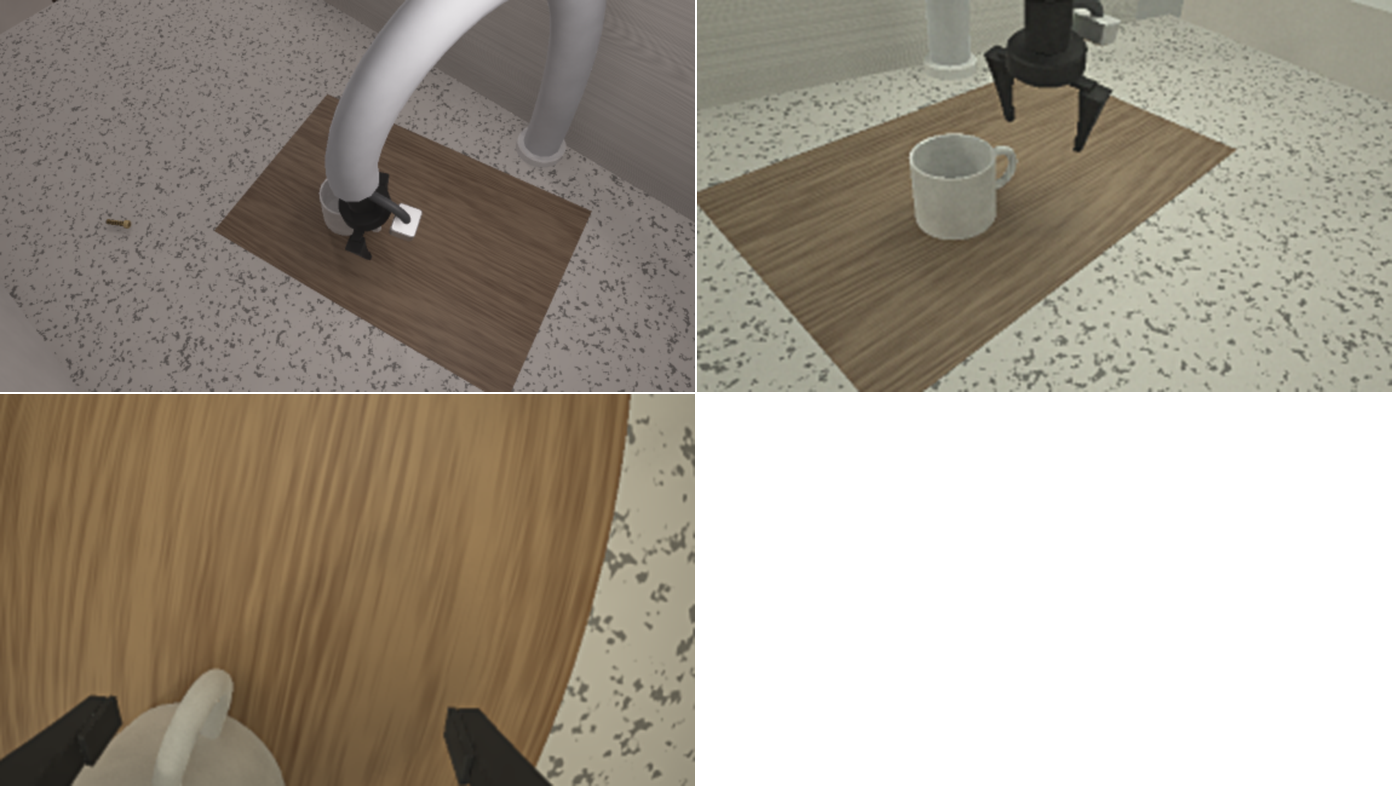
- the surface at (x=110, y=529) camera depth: 186 millimetres.
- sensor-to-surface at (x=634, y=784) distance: 192 millimetres.
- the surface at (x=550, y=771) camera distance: 193 millimetres.
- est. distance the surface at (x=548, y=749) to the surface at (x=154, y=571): 195 millimetres.
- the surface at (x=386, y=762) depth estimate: 196 millimetres.
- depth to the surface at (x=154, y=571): 188 millimetres.
